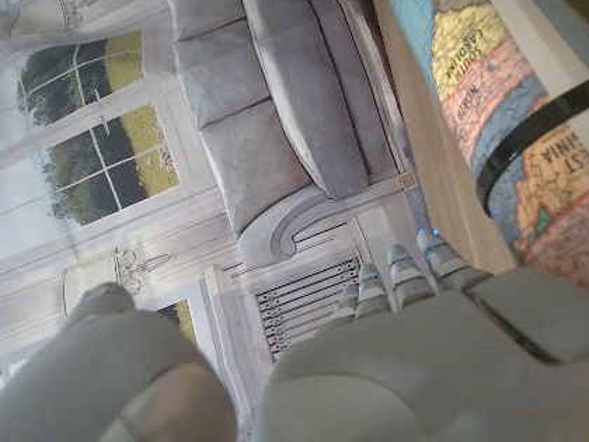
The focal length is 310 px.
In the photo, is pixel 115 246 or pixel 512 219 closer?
pixel 512 219

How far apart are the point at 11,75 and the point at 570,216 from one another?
94.2 cm

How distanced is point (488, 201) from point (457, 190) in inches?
9.45

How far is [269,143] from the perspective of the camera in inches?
22.99

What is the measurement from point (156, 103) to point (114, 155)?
122 mm

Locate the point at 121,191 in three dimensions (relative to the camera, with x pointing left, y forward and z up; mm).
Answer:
(326, 629, 50)

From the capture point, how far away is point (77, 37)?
0.708m

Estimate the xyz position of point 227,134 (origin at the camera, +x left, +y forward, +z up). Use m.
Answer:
(0.120, 0.594, 0.147)

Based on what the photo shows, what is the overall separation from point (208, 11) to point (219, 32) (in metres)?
0.069

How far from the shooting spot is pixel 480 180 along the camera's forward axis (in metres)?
0.129

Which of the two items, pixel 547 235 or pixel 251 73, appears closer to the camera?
pixel 547 235

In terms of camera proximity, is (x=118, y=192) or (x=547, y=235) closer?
(x=547, y=235)

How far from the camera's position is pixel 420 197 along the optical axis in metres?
0.523

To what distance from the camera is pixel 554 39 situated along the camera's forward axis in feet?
0.362

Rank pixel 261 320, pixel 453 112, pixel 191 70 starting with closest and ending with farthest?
pixel 453 112 → pixel 261 320 → pixel 191 70

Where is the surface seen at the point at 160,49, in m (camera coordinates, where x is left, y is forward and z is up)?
(0.259, 0.649, 0.307)

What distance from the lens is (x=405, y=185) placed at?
534 millimetres

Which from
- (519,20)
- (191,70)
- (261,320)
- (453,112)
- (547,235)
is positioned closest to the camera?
(547,235)

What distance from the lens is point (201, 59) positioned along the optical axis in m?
0.611

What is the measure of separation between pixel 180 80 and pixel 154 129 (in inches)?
3.79

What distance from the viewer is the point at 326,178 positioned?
22.04 inches

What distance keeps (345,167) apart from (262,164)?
0.153 metres

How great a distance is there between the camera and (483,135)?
0.414 feet
